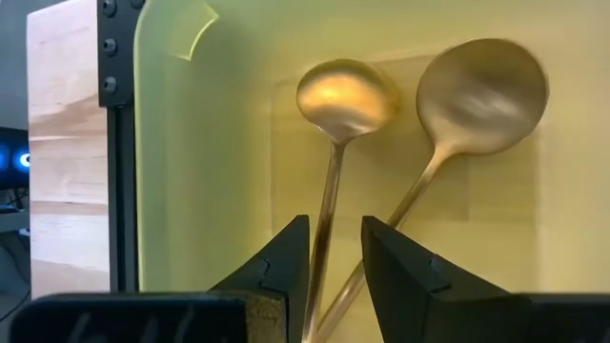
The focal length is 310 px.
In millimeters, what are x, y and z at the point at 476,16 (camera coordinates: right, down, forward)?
(62, -58, 112)

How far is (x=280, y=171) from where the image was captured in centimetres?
14.4

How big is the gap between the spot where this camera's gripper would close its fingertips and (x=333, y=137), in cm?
3.7

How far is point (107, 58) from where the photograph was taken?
15.4 centimetres

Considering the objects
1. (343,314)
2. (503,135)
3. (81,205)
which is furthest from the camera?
(81,205)

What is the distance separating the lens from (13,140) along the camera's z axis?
1.180 meters

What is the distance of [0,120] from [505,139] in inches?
79.68

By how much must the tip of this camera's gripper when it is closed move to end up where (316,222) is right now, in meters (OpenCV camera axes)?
(-0.006, 0.002, 0.028)

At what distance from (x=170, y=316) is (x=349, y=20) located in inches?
4.99

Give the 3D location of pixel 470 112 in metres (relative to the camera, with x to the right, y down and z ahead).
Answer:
(0.052, -0.020, 0.099)

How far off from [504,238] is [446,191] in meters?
0.025

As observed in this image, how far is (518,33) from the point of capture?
0.107 metres

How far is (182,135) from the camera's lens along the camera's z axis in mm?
112

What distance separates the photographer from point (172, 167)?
110mm

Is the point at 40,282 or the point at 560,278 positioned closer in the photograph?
the point at 560,278

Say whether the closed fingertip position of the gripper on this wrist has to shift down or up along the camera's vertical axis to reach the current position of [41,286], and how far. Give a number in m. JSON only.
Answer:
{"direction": "down", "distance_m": 0.062}

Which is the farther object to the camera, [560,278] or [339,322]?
[339,322]

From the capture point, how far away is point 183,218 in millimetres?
116

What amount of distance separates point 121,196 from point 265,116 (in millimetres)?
88

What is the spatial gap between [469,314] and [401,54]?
0.103 metres

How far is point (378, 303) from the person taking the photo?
8.7 centimetres

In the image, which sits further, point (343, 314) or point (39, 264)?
point (39, 264)

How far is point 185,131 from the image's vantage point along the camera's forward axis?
11.3 centimetres

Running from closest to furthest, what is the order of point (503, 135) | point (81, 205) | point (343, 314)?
point (503, 135)
point (343, 314)
point (81, 205)

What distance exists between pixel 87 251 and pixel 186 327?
214 mm

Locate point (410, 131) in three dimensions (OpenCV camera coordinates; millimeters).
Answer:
(41, -17, 122)

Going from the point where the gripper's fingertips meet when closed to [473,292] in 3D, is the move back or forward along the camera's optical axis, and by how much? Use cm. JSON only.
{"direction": "back", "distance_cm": 5.2}
